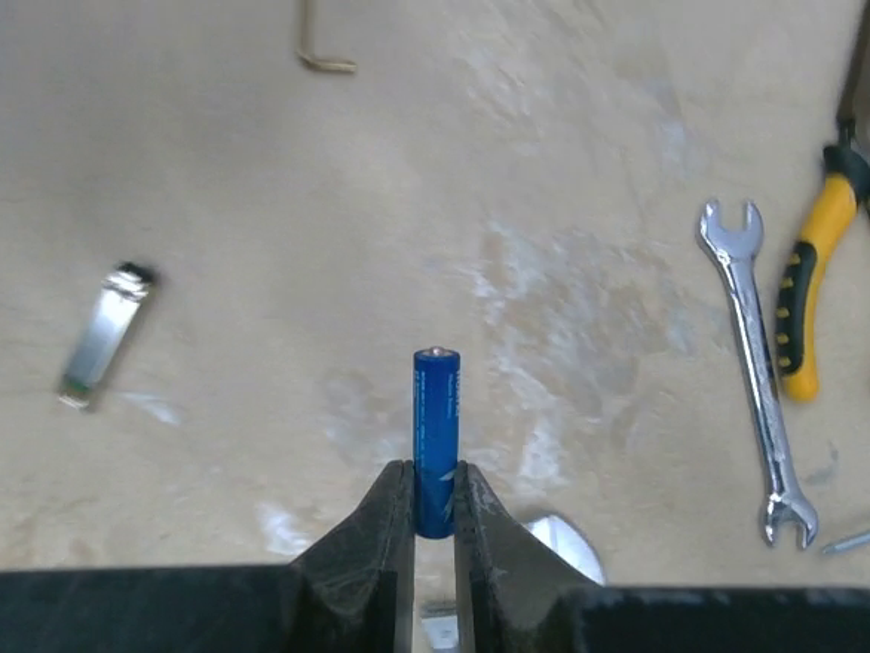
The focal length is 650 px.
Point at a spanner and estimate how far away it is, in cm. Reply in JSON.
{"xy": [732, 245], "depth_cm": 24.5}
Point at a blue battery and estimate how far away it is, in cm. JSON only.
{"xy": [435, 362], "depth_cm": 13.5}
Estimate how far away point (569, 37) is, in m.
0.251
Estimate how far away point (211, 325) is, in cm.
24.8
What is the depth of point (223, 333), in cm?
24.8
